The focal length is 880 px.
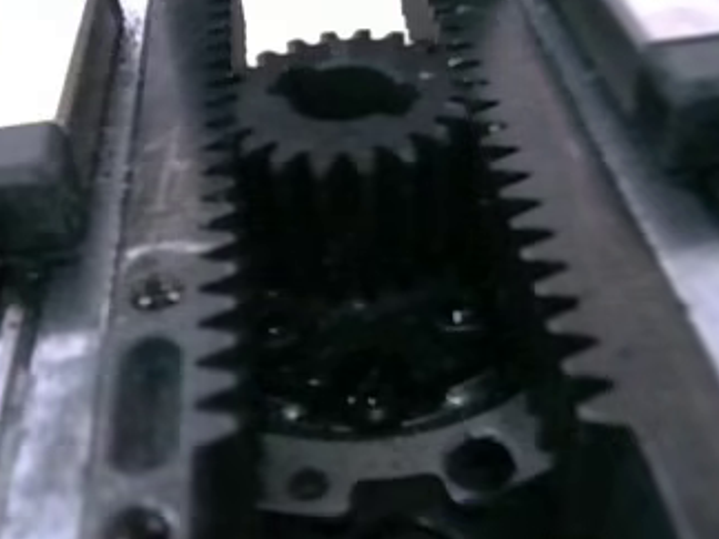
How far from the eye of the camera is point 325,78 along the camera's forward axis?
0.08 m

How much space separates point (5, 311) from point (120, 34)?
0.090 feet

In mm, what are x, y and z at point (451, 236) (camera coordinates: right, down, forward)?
(7, -3, 73)

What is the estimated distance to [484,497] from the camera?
0.06m

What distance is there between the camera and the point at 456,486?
61mm

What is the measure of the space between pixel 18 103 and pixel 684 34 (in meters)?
0.05

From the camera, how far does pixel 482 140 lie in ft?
0.21

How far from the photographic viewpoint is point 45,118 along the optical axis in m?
0.06

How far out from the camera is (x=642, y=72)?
0.06 meters

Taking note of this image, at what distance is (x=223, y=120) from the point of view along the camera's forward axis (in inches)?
2.65

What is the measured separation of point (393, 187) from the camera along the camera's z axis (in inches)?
2.74

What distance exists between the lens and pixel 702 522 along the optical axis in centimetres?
4.7

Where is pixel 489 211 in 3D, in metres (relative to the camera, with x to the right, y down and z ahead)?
(0.009, -0.004, 0.064)

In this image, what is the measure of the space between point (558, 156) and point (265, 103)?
0.082ft

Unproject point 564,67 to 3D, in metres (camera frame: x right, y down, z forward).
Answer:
(0.016, -0.015, 0.070)

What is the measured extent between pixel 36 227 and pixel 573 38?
0.04 m

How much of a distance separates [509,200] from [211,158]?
0.85 inches

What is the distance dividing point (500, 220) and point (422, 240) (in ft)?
0.04
